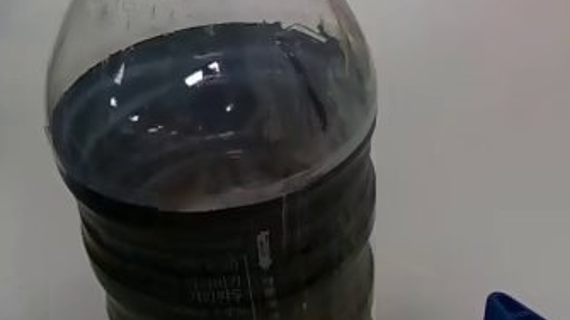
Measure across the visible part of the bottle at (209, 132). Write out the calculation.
Physical size ≈ 6.2 cm
Edges: (50, 132), (371, 132)
Size in the image = 371 - 50 = 321 px
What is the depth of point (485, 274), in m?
0.247
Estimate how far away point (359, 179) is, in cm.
13.2
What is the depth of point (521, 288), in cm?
24.0
